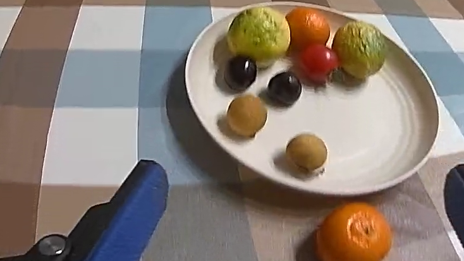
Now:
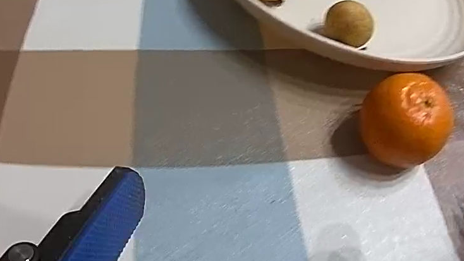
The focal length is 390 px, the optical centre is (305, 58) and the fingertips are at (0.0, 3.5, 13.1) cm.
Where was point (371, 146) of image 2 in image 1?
out of view
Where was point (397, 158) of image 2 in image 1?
out of view
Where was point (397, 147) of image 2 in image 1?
out of view
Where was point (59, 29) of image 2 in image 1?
[69, 165]
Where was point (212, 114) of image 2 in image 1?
[201, 239]
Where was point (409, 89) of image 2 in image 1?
[353, 221]
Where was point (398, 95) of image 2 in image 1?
[344, 225]
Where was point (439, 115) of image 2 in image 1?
[379, 238]
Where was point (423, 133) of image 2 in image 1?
[365, 254]
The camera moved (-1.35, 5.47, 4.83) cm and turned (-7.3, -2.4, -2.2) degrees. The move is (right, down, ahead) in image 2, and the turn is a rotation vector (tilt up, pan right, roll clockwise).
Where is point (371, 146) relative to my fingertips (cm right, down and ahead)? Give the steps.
Match in image 1: out of view, so can't triangulate
Depth by eye ≈ 18.0 cm
Right of the camera = (x - centre x) · depth / focal length = (371 - 305) · 18.0 / 390 = 3.0 cm
Down from the camera = (y - centre y) · depth / focal length = (146 - 58) · 18.0 / 390 = 4.1 cm
From the fingertips = (right, down, depth) - fingertips = (3.0, 4.1, 18.0) - (0.0, 3.5, 13.1) = (3.0, 0.6, 4.9) cm
Between the fingers? no
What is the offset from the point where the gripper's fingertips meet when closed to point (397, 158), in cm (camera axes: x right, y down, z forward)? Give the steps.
Match in image 1: out of view, so can't triangulate
Depth by eye ≈ 17.3 cm
Right of the camera ≈ 4.3 cm
Down from the camera ≈ 4.6 cm
From the fingertips = (right, down, depth) - fingertips = (4.3, 4.6, 17.3) - (0.0, 3.5, 13.1) = (4.3, 1.1, 4.2) cm
Between the fingers? no
